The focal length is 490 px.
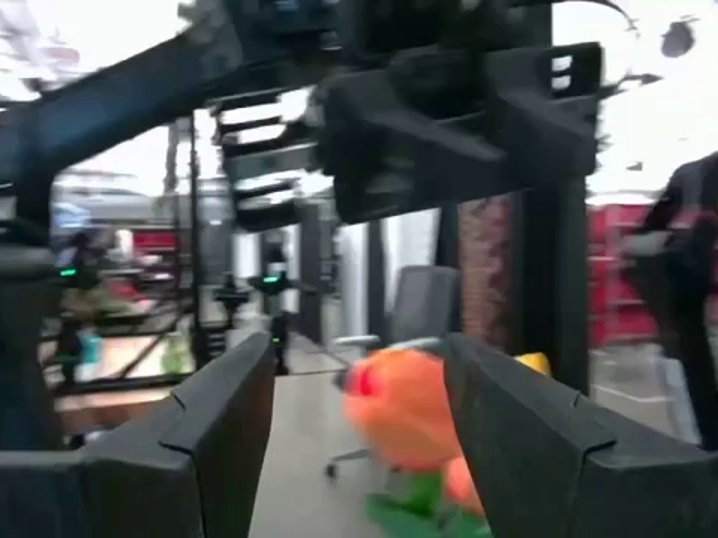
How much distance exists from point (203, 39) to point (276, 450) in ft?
9.267

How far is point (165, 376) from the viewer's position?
1.391 metres

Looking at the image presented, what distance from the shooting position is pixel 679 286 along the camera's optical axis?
1.596ft

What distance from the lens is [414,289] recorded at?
9.045 feet

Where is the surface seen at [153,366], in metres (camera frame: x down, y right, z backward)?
(0.307, -0.647, -1.476)

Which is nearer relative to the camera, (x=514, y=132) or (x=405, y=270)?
(x=514, y=132)

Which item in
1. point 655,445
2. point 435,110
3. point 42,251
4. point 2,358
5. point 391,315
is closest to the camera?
point 655,445

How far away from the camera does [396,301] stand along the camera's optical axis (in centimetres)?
286.2

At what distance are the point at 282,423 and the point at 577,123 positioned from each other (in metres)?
3.247

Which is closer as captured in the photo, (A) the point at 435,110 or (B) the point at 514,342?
(A) the point at 435,110

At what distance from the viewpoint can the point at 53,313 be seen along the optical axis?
0.320m

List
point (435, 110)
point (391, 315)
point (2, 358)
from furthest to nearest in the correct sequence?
1. point (391, 315)
2. point (2, 358)
3. point (435, 110)

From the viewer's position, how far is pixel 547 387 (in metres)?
0.081

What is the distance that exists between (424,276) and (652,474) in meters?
2.686

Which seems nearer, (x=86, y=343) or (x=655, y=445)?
(x=655, y=445)

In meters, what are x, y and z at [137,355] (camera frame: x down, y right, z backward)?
(0.288, -0.736, -1.550)

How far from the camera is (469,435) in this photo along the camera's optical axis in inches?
3.70

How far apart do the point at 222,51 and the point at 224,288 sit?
2.049 meters

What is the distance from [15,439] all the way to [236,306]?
2.037 m

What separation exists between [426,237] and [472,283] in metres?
0.515

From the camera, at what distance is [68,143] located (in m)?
0.286

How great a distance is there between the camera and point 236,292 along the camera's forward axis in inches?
88.33

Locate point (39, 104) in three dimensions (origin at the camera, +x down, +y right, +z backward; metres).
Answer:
(-0.102, -0.197, -0.283)
